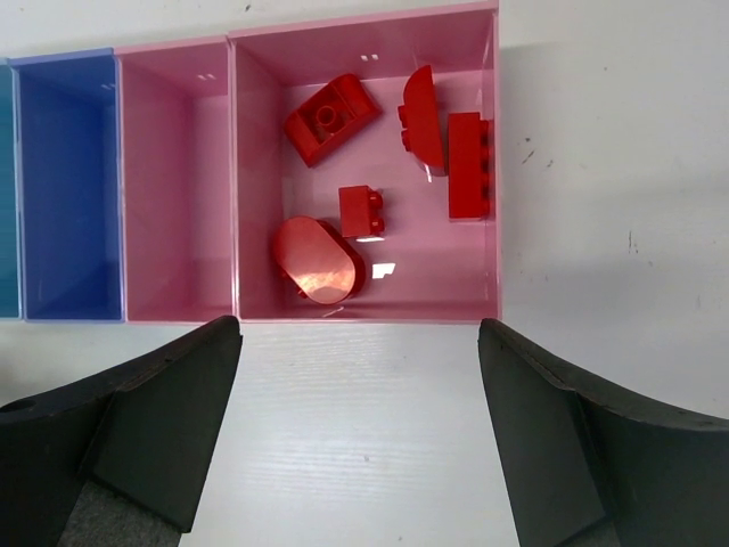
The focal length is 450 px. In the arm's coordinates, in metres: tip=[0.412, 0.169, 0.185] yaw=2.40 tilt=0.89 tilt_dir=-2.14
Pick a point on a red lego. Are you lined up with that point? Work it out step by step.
Red lego: at (327, 120)
Where the gripper would land if lowered straight down: (415, 298)
Error right in the image ≈ -0.057 m
Error up in the image ≈ 0.120 m
Image right, in the arm's axes = (cos(yaw), sin(yaw)) = (cos(2.40), sin(2.40)) = (-0.737, 0.675)
Image up, in the arm's axes = (-sin(yaw), cos(yaw)) = (-0.675, -0.737)
Move = error right * image right + error up * image up = -0.057 * (-0.737, 0.675) + 0.120 * (-0.675, -0.737) = (-0.039, -0.127) m
Target = tip + move = (0.412, 0.169) + (-0.039, -0.127) = (0.373, 0.042) m
Distance to move = sqrt((-0.039)^2 + (-0.127)^2) = 0.133 m
Lined up (within 0.02 m)? 0.133 >= 0.02, so no
